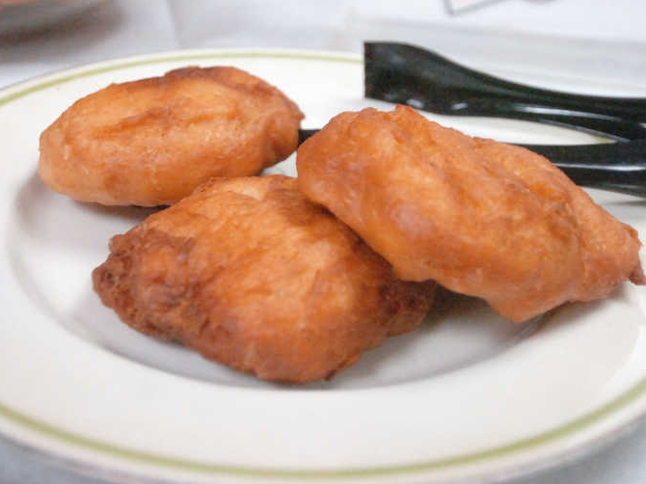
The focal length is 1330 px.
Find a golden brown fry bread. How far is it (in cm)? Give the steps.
Position in the image: (467, 213)
Edge pixels: (302, 147), (643, 282)
Apparent size = √((643 - 302)² + (282 - 147)²) = 367 px
Actual size ≈ 10.2 cm
Distance from the camera = focal length · actual size / apparent size = 1330 · 10.2 / 367 = 37.0 cm
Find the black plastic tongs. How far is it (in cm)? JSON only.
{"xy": [631, 126], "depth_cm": 45.3}
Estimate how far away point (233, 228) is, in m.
0.382
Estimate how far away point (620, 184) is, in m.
0.425
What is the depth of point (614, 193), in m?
0.434
